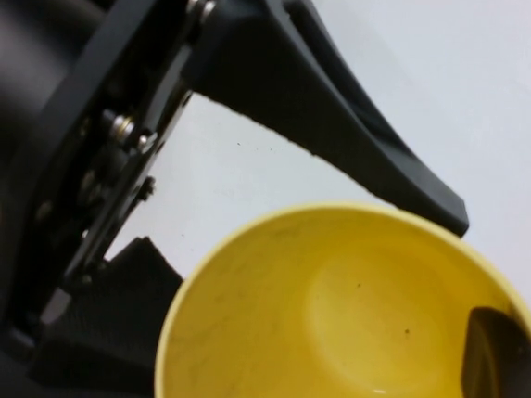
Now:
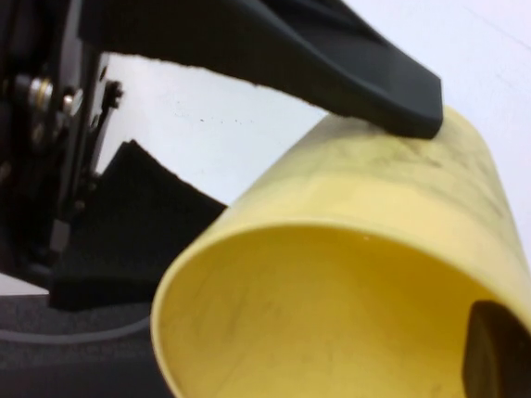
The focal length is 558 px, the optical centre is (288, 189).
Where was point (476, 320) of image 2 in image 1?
on the gripper
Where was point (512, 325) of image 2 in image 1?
on the gripper
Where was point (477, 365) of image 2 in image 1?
on the gripper
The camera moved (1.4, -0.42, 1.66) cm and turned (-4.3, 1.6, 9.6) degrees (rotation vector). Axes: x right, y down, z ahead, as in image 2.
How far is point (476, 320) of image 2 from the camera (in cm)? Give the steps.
Same point in image 1: it moves with the camera, so can't triangulate
Estimated depth ≈ 10.8 cm
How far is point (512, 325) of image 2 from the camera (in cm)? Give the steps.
Same point in image 1: it moves with the camera, so can't triangulate
Estimated depth ≈ 10.0 cm
